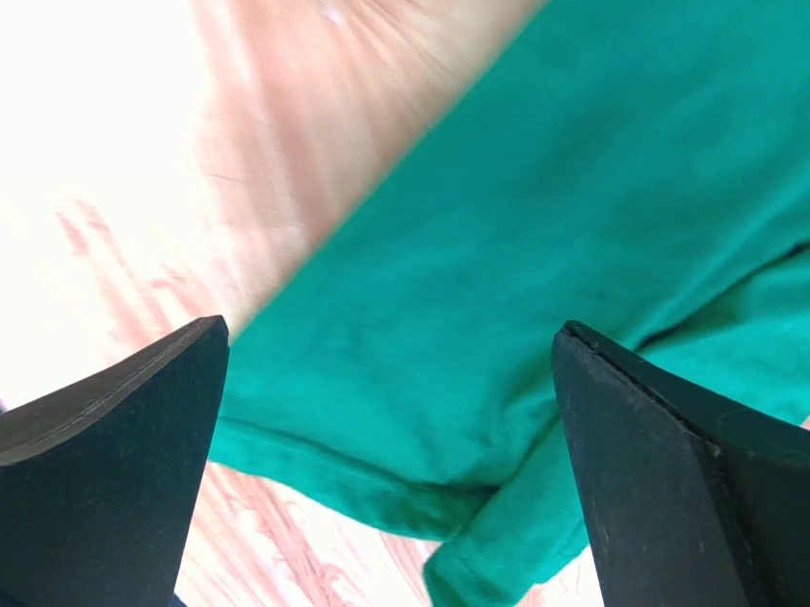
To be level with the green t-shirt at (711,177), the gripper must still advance 4.9 cm.
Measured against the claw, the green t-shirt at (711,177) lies right.
